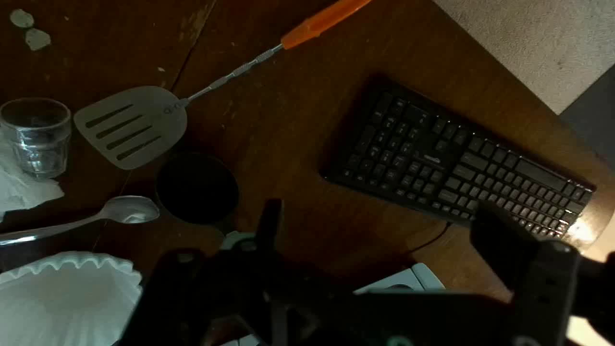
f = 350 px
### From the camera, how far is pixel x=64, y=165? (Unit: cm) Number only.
35

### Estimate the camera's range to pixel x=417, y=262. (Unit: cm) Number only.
57

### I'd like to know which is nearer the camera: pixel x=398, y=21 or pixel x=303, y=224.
pixel x=398, y=21

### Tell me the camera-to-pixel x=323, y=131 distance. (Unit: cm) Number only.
42

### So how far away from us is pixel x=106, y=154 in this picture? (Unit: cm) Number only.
34

